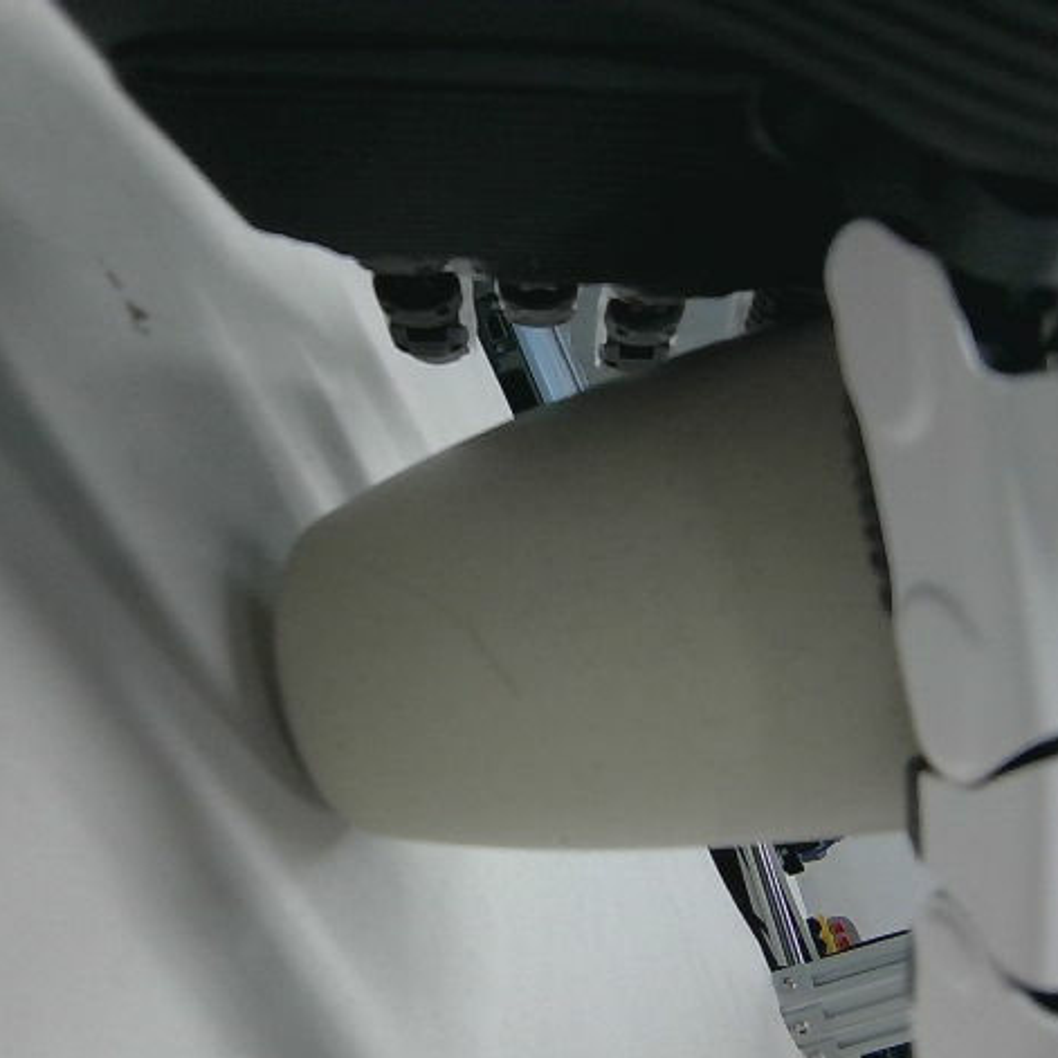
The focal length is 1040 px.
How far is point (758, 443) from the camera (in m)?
0.106
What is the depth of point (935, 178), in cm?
6.8
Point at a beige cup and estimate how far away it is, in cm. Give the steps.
Position in the image: (582, 652)
Opposite edges: (535, 412), (624, 848)
Span in pixels = √((624 − 535)² + (848 − 412)²) = 445 px
Actual span ≈ 5.3 cm
Distance from the camera = focal length × actual span / span in pixels = 1040 × 5.3 / 445 = 12.4 cm
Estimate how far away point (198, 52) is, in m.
0.074
